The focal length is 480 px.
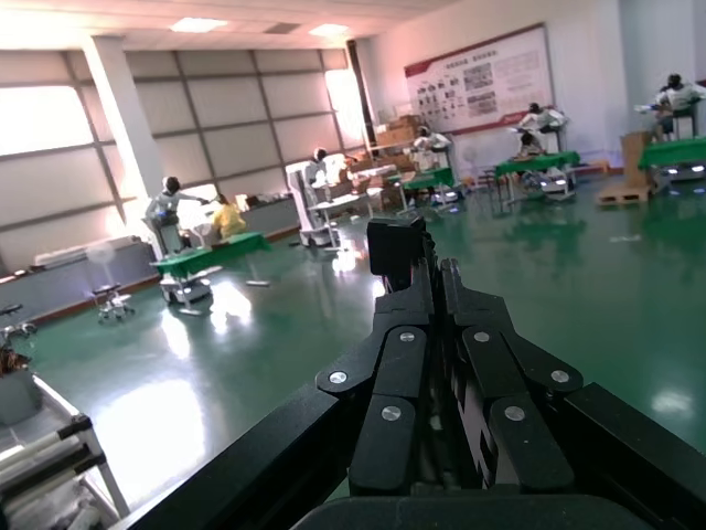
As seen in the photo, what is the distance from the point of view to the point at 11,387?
1.722 m

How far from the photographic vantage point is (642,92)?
21.976ft

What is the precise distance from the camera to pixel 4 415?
5.592ft

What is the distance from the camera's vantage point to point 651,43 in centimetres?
647.3

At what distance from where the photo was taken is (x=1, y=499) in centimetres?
131.7

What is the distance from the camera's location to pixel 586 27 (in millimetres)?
7006

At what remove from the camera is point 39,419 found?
1.574 metres
